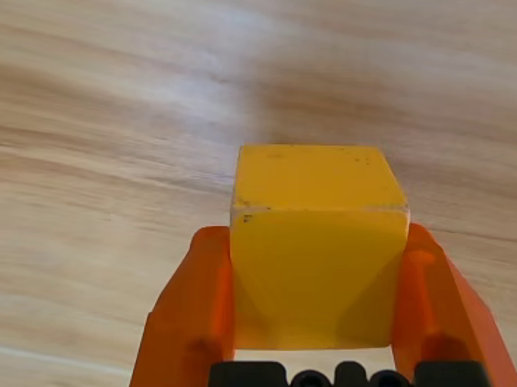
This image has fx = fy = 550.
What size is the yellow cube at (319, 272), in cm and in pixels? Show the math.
Actual span ≈ 5.3 cm
Edge pixels: (319, 146), (319, 347)
Apparent span = 347 - 146 = 201 px
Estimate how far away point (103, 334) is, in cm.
23.4
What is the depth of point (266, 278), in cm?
12.6
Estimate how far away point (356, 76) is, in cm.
18.3
